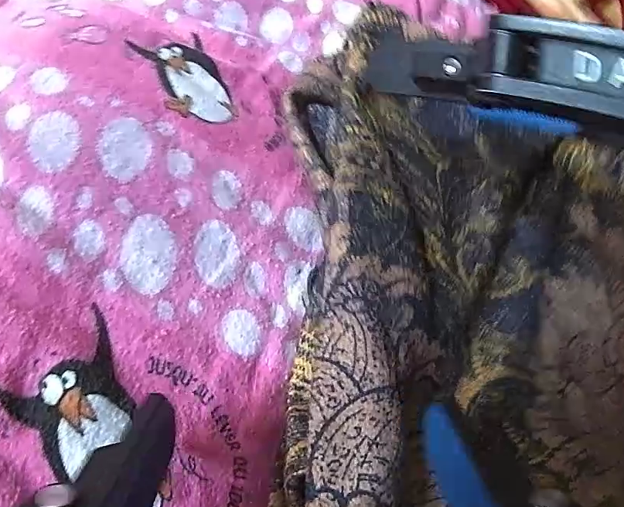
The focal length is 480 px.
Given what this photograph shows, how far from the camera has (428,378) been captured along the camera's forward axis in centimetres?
14.3

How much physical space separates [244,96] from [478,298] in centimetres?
12.8

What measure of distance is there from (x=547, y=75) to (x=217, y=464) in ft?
0.43

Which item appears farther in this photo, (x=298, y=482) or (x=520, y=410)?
(x=520, y=410)

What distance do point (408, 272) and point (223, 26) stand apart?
0.477ft

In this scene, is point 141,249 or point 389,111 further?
point 389,111

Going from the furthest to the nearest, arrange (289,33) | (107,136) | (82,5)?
(289,33), (82,5), (107,136)

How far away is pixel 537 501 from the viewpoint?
73mm

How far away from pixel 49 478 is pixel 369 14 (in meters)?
0.23

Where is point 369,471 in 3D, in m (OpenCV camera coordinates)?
(0.015, 0.055, 0.112)

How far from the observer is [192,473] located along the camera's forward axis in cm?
12.1

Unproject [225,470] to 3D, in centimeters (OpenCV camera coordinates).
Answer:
(-2.5, 6.3, 12.7)

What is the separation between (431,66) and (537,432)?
0.15m

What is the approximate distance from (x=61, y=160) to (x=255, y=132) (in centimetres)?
7.9

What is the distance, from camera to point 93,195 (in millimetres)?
134

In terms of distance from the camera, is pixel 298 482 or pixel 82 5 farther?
pixel 82 5

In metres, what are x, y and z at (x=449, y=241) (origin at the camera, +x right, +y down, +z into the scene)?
(0.055, -0.005, 0.184)

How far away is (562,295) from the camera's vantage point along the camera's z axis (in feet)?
0.70

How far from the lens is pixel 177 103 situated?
0.546 feet

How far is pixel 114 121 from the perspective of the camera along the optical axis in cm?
14.7

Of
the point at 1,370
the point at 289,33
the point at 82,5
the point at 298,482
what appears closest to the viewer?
the point at 1,370

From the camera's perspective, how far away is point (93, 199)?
13.4 centimetres

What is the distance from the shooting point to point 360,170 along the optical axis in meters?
0.16
